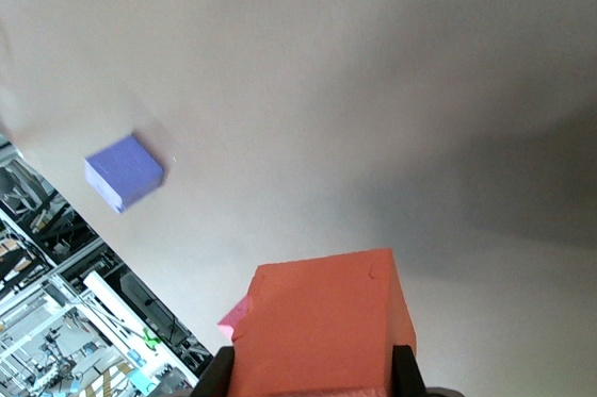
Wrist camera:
the move, not forward, that aims the claw at the block at (319,330) (cm)? Format: JSON Count right and up as positive.
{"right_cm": 0.2, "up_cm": 2.1}

